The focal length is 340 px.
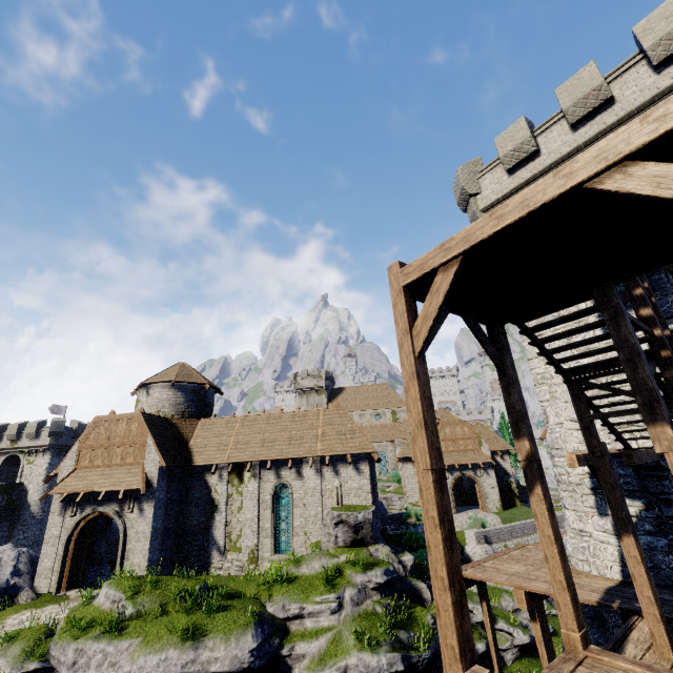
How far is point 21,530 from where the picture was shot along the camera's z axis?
119 ft

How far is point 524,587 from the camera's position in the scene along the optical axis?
9.45 meters

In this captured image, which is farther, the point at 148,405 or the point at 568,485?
the point at 148,405

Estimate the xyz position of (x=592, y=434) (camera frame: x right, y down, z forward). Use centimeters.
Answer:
(563, 216, 740)

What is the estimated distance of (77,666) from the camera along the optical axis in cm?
1080

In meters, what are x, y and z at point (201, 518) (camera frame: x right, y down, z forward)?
(-8.34, 11.27, 20.78)

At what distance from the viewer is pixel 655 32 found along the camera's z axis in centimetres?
1103

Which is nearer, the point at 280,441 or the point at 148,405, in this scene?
the point at 280,441

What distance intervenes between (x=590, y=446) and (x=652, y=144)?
21.3ft

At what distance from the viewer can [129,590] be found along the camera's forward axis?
42.3 feet

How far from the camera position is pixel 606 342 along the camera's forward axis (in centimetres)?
1148

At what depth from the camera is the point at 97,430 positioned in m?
20.6

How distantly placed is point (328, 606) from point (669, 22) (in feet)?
76.7

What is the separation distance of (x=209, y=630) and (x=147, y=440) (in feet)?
37.7

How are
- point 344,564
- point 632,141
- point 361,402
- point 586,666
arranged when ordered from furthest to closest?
1. point 361,402
2. point 344,564
3. point 586,666
4. point 632,141

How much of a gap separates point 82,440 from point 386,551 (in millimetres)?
18860

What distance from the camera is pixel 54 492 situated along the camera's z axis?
739 inches

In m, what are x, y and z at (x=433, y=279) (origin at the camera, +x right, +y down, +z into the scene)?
(1.53, -0.90, 5.28)

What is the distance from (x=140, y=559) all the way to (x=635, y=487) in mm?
21857

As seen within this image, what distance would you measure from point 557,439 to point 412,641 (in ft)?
32.2

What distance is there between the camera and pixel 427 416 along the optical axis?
15.6ft

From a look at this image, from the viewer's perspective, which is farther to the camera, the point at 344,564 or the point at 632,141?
the point at 344,564

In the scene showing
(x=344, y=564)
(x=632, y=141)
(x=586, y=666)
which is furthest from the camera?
(x=344, y=564)
